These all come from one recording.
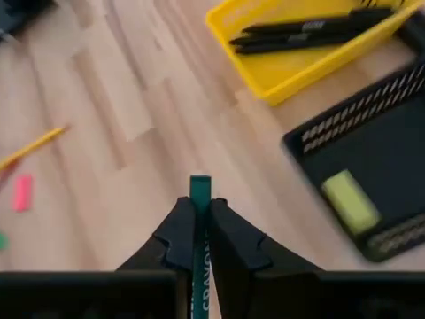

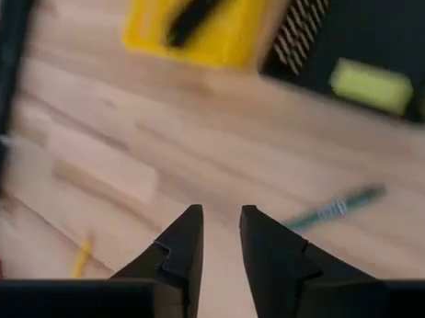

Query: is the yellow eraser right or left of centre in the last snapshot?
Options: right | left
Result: right
